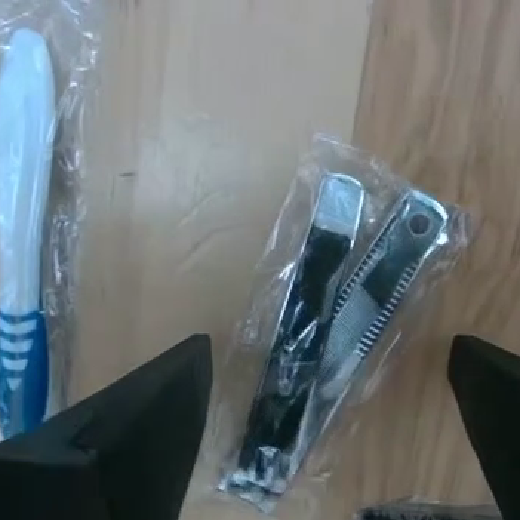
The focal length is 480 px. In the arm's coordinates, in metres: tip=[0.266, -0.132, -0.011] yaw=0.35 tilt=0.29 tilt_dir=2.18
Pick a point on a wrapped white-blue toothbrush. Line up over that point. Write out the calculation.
Wrapped white-blue toothbrush: at (20, 222)
Where the gripper would land: (342, 354)
Gap right in the picture ≈ -0.071 m
Gap up in the picture ≈ 0.030 m
Picture right, in the arm's axes = (cos(yaw), sin(yaw)) = (cos(0.35), sin(0.35)) = (0.939, 0.343)
Picture up, in the arm's axes = (-sin(yaw), cos(yaw)) = (-0.343, 0.939)
Move = gap right · picture right + gap up · picture up = -0.071 · (0.939, 0.343) + 0.030 · (-0.343, 0.939) = (-0.077, 0.004) m
Target = tip + move = (0.266, -0.132) + (-0.077, 0.004) = (0.189, -0.128) m
Distance to move = √((-0.077)² + 0.004²) = 0.077 m
Lined up already (within 0.02 m)? 0.077 ≥ 0.02, so no
